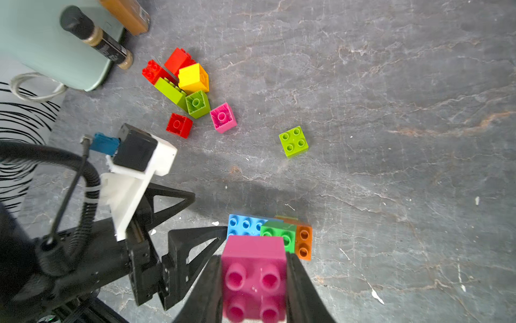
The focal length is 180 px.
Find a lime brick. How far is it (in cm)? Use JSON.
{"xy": [172, 92], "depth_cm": 30.5}
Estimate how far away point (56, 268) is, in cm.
13.7
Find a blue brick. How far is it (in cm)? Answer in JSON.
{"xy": [242, 224], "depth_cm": 20.7}
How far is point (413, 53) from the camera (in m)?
0.24
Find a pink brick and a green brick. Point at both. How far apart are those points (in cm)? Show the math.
Pink brick: pixel (223, 117), depth: about 29.1 cm
Green brick: pixel (294, 144), depth: about 24.8 cm
Offset in the image plane: about 11.4 cm
Depth offset = 29.1 - 24.8 = 4.3 cm
Distance = sqrt(offset in the image plane^2 + depth offset^2) = sqrt(11.4^2 + 4.3^2) = 12.2 cm
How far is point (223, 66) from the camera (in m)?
0.32
